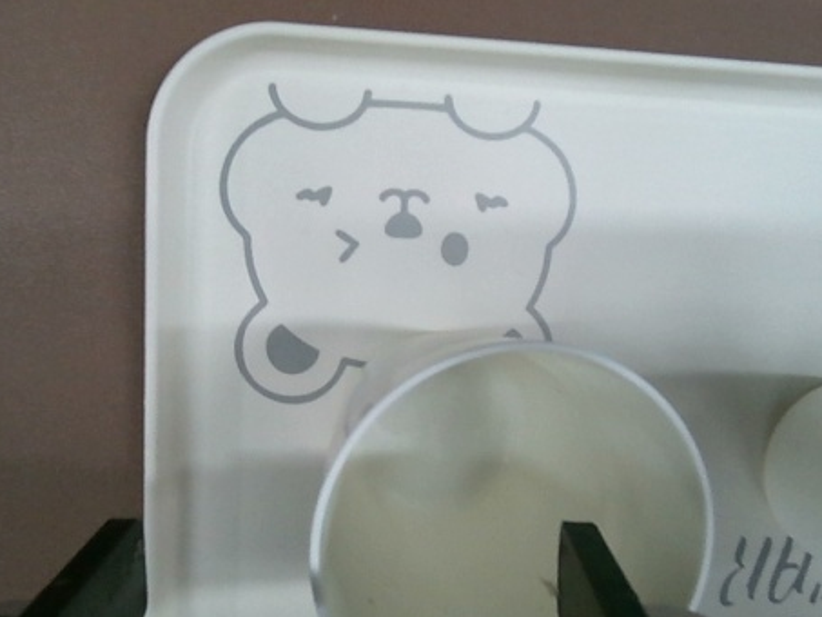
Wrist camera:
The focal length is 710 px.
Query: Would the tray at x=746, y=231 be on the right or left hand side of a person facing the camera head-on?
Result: Left
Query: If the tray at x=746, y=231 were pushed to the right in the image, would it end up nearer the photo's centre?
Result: No
